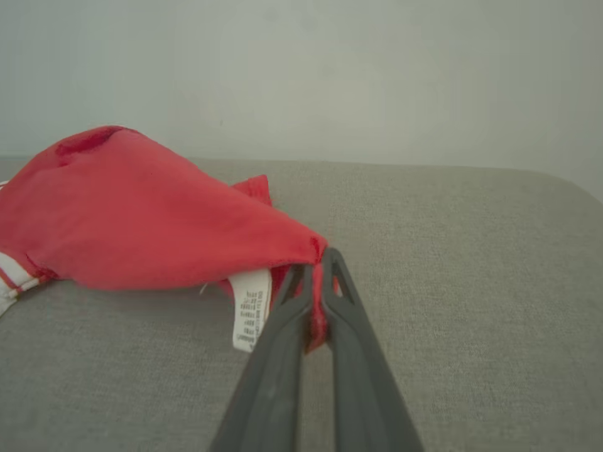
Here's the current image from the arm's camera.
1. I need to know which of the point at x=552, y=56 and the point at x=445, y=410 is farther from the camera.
point at x=552, y=56
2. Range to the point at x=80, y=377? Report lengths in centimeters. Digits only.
18.2
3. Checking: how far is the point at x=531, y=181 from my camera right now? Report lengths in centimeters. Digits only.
35.1
